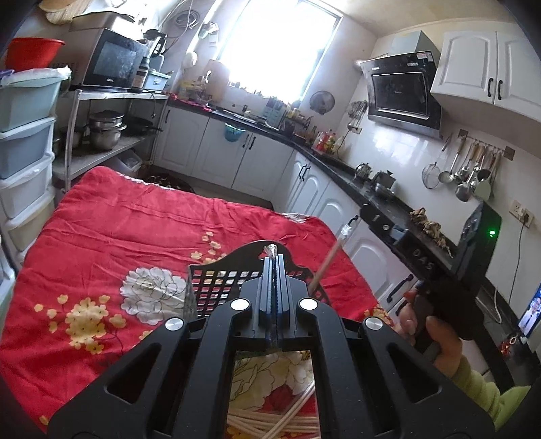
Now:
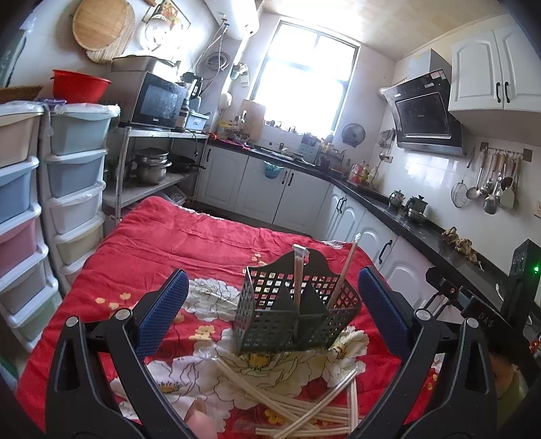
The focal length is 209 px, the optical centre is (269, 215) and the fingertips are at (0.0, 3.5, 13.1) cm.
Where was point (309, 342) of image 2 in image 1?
[269, 346]
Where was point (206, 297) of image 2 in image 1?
[148, 293]
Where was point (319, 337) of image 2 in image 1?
[281, 338]
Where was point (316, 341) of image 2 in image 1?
[277, 343]
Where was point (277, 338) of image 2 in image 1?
[232, 346]
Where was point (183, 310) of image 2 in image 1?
[124, 312]
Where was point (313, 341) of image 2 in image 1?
[274, 344]
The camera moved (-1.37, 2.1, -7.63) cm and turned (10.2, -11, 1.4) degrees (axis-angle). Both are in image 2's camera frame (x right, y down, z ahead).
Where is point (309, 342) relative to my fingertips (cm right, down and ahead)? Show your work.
Match in image 1: (269, 346)
Lens distortion: significant, but it mostly cancels in the depth
Corrected for the turn = (269, 346) rotated by (-10.2, 11, -1.4) degrees = (317, 408)
Shift in y = 408 − 342 = 66 px
Pixels from centre = 408 − 215 = 193 px
Depth = (focal length × move down − pixels from centre × move ahead) ÷ shift = (209 × 2.1 − 193 × (-7.63)) ÷ 66 = (438.9 − (-1472.59)) ÷ 66 = 1911.49 ÷ 66 = 29.0 cm
Right of the camera ≈ 6.4 cm
Down from the camera ≈ 20.8 cm
Offset = (right, down, depth) − fingertips = (6.4, 20.8, 29.0) − (0.0, 3.5, 13.1) = (6.4, 17.3, 15.9) cm
Would closing now pinch that exact spot? no
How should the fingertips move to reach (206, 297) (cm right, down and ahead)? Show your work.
Match in image 1: (148, 293)
Lens distortion: too large to triangulate
Estimated depth ≈ 33.8 cm
Right of the camera ≈ -11.3 cm
Down from the camera ≈ 14.5 cm
Offset = (right, down, depth) − fingertips = (-11.3, 14.5, 33.8) − (0.0, 3.5, 13.1) = (-11.3, 11.0, 20.7) cm
Would closing now pinch that exact spot? no
